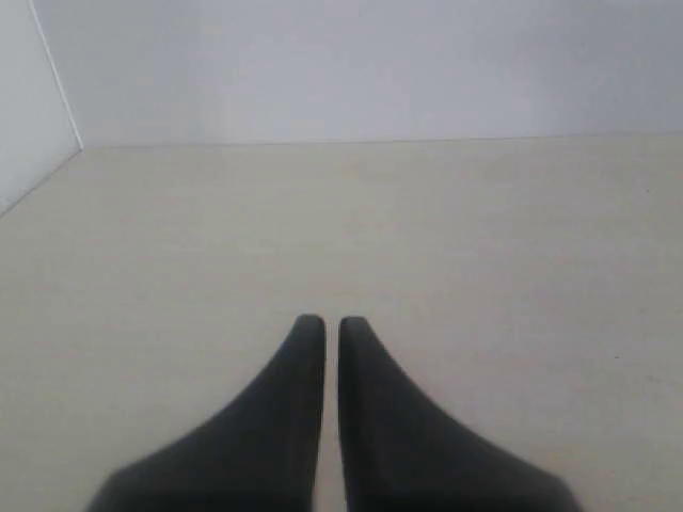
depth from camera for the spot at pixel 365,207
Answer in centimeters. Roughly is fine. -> Approx. 53 cm
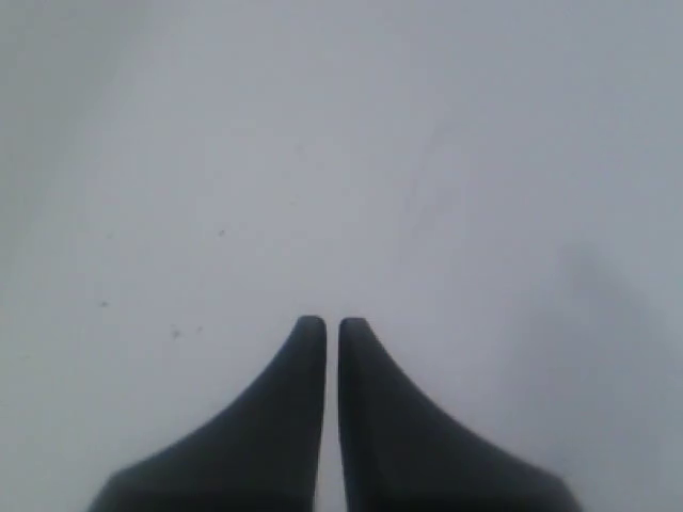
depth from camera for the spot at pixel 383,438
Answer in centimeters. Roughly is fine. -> Approx. 7 cm
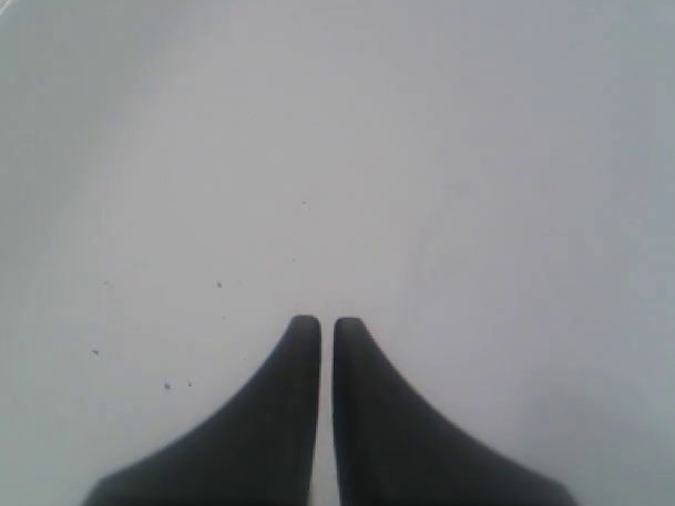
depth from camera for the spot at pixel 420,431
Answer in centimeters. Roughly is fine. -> Approx. 7 cm
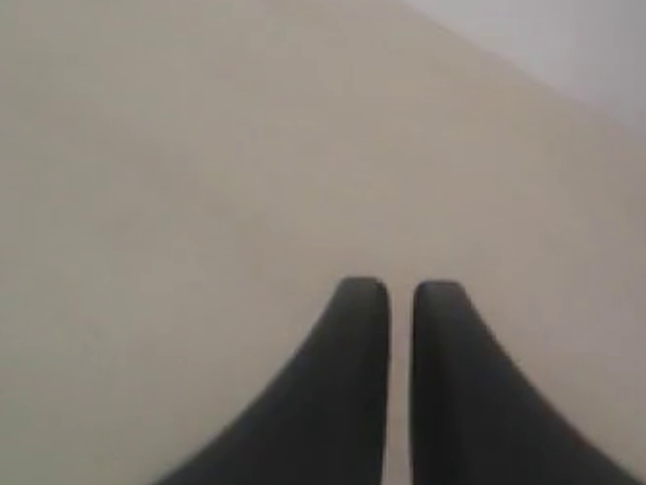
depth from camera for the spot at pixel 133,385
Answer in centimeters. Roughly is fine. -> Approx. 34 cm
